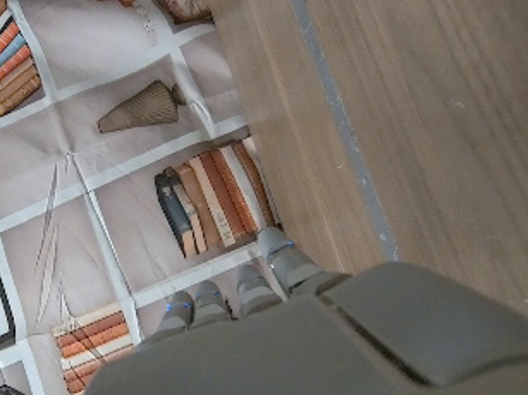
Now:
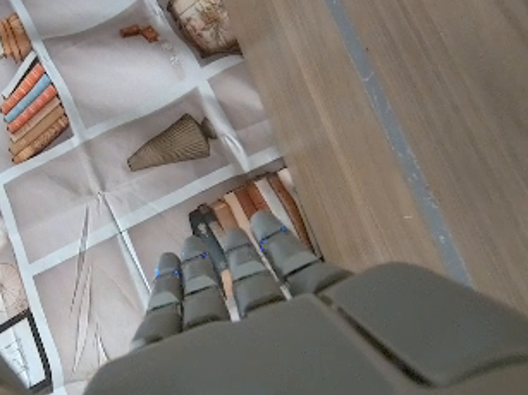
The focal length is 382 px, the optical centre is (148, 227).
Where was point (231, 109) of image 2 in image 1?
[201, 76]
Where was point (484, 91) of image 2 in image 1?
[389, 26]
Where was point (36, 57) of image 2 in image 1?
[11, 16]
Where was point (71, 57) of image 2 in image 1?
[46, 18]
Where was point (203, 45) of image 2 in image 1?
[177, 13]
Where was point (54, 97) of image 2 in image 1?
[27, 57]
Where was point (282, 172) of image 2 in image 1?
[247, 140]
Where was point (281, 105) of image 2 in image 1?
[247, 78]
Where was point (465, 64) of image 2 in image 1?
[375, 1]
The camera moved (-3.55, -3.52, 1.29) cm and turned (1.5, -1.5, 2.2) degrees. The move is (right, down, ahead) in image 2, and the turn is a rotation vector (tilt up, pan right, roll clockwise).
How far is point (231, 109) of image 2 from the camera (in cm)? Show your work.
Match in image 1: (201, 76)
Lens distortion: small, but non-square pixels can throw off triangulation
Estimated depth ~ 56.1 cm
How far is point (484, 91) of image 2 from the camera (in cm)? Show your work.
Match in image 1: (389, 26)
Lens distortion: small, but non-square pixels can throw off triangulation
Estimated depth ~ 18.4 cm
